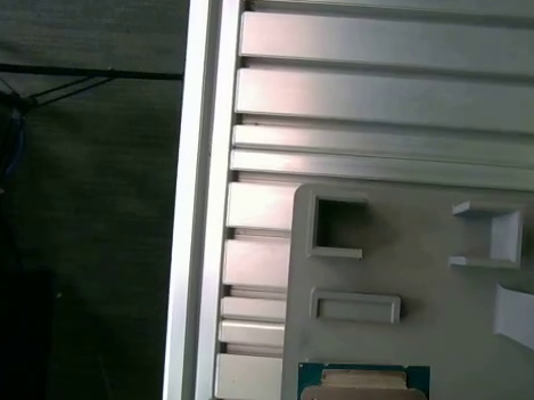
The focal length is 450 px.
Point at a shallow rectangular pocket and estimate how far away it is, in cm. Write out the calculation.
Pixel: (355, 307)
Edge pixels: (311, 303), (400, 311)
Size in pixels = √((400 - 311)² + (311 - 303)²) = 89 px
True size ≈ 5.8 cm
Depth = focal length × true size / size in pixels = 450 × 5.8 / 89 = 29.3 cm
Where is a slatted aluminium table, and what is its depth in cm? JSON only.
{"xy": [429, 96], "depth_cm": 31.2}
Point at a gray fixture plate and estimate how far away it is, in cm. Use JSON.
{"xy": [451, 324], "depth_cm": 30.5}
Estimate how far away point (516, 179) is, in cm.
31.1
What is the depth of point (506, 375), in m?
0.305
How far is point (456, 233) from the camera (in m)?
0.306
